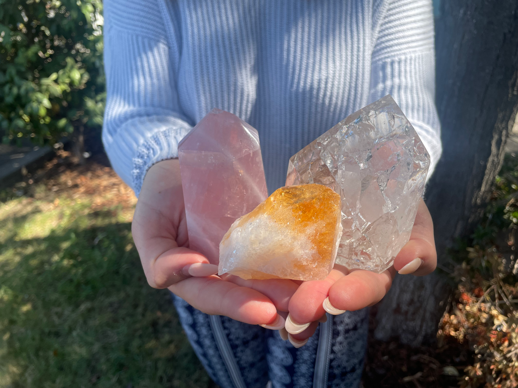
The raw crystal chunk at pixel <368, 180>: how wide?
[1] 13.0 centimeters [2] 20.0 centimeters [3] 8.4 centimeters
-> 3
To pick up the rose quartz tower, how wide is it across?
[1] 14.9 centimeters [2] 5.2 centimeters [3] 8.8 centimeters
-> 2
In this picture, how far from the camera is the orange citrine crystal?
[1] 14.7 centimeters [2] 111.8 centimeters [3] 28.9 centimeters [4] 56.9 centimeters
-> 3
Okay, and how long is the orange citrine crystal?
[1] 7.5 centimeters [2] 15.9 centimeters
-> 1
Estimate the camera's range to the rose quartz tower.
[1] 45.9 centimeters [2] 31.6 centimeters [3] 21.8 centimeters
-> 2
Tell me how wide the orange citrine crystal is.
[1] 9.5 centimeters [2] 17.6 centimeters [3] 5.1 centimeters
-> 3
What's the distance to the raw crystal chunk at pixel <368, 180> from the camera position?
[1] 19.6 centimeters [2] 30.8 centimeters
-> 2
